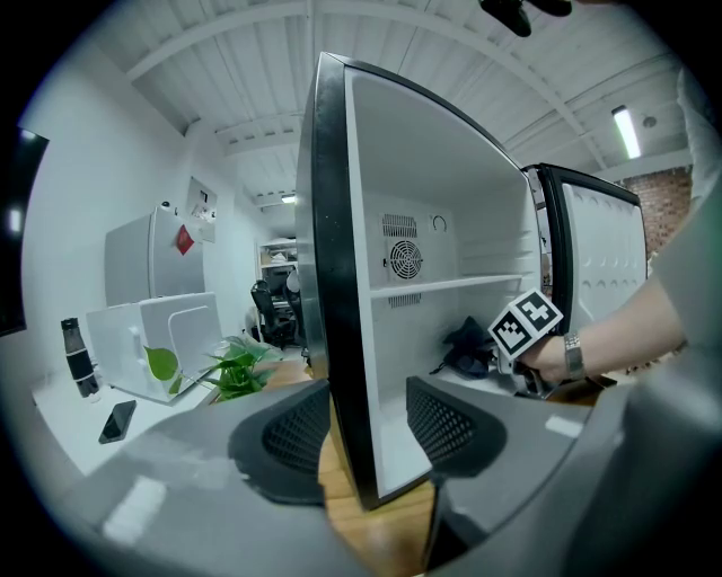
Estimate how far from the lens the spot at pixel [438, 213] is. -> ~39.4 cm
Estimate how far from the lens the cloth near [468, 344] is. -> ~34.1 cm
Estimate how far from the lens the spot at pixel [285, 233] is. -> ~375.3 cm
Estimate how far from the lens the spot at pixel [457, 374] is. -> ~32.7 cm
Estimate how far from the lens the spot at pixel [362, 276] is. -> ~9.4 cm
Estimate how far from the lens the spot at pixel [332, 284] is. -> ~8.8 cm
